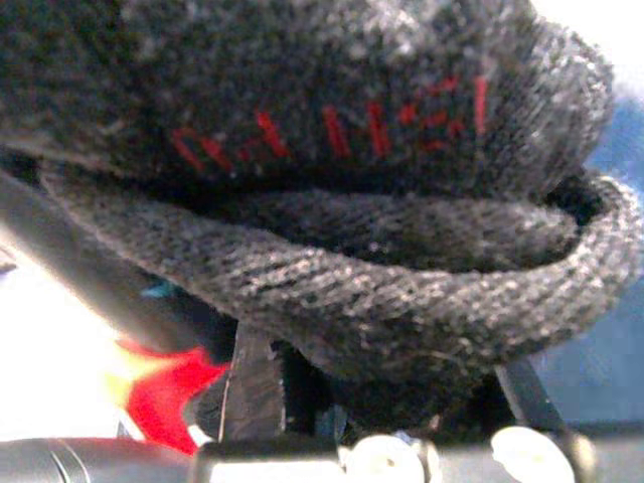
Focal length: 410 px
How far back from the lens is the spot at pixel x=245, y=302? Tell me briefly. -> Depth: 5.0 centimetres.
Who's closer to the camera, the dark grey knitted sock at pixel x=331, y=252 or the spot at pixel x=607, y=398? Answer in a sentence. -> The nearer one is the dark grey knitted sock at pixel x=331, y=252.
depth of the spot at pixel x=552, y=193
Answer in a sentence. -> That's 5.9 centimetres.
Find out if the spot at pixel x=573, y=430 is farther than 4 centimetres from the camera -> yes
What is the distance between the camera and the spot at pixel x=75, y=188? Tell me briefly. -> Close to 5.5 centimetres.
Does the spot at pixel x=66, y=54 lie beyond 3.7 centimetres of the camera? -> yes
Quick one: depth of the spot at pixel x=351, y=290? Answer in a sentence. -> The depth is 4.9 centimetres.
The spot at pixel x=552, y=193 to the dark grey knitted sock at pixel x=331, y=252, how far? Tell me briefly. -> 3.4 centimetres
